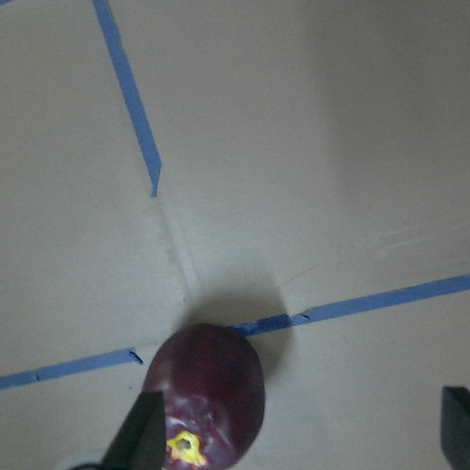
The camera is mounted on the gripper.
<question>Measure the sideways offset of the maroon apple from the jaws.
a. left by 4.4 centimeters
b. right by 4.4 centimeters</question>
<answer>a</answer>
